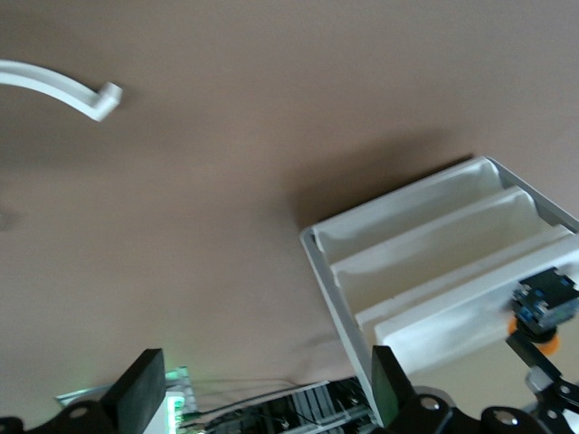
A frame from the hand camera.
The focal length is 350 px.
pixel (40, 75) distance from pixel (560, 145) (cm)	64.1
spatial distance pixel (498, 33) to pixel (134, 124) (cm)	37.5
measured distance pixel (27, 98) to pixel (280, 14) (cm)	21.0
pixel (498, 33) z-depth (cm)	36.2
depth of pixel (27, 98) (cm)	26.9
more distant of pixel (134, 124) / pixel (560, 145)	pixel (560, 145)
